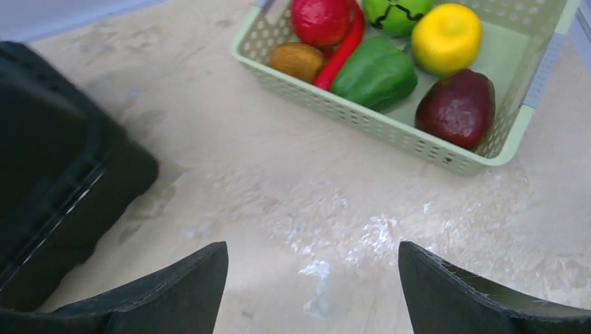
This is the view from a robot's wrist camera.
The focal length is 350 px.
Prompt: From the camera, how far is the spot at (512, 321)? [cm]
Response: 6.0cm.

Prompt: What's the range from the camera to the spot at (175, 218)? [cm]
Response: 41.8cm.

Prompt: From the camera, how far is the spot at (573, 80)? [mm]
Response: 366mm.

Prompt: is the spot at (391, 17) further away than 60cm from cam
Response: No.

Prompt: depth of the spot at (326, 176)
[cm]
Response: 39.4cm.

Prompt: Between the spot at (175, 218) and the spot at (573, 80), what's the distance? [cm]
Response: 48.3cm.

